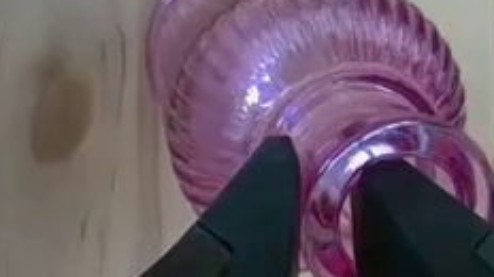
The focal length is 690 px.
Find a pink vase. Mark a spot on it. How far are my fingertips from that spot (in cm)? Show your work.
Where the fingertips would meet: pixel (332, 173), depth: about 11.0 cm
Pink vase: pixel (294, 54), depth: about 12.2 cm
Ahead = object depth - fingertip depth = 12.2 - 11.0 = 1.2 cm
Right of the fingertips: about -0.5 cm
Down from the fingertips: about -1.9 cm
Straight-line distance = sqrt(ahead^2 + right^2 + down^2) = sqrt(1.2^2 + (-0.5)^2 + (-1.9)^2) = 2.3 cm
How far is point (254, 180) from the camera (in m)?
0.088
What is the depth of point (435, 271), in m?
0.067
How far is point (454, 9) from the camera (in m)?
0.254
